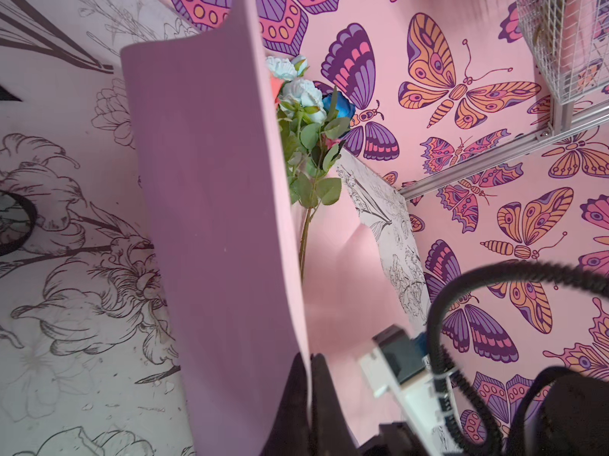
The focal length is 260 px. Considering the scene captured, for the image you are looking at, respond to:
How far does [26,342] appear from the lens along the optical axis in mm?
153

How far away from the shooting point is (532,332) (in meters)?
0.609

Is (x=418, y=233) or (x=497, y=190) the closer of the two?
(x=497, y=190)

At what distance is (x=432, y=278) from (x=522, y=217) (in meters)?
0.276

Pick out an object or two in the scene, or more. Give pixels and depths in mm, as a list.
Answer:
- long black ribbon (29,208): 169 mm
- bouquet (310,130): 397 mm

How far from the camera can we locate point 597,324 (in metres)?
0.544

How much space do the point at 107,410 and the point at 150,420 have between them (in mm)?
29

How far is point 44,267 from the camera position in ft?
0.547

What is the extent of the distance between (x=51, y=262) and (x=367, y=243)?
446mm

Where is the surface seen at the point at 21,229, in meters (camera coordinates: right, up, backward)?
(-0.177, -0.001, -0.164)

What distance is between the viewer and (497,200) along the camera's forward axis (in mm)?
704

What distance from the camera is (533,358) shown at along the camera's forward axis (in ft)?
1.963

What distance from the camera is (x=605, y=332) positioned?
0.535 metres

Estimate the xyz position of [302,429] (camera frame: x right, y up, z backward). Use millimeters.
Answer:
(0, -45, -62)

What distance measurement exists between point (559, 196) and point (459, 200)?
0.721ft

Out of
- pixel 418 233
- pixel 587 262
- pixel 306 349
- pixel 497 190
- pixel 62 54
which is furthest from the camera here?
pixel 418 233

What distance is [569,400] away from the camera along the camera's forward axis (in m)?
0.150
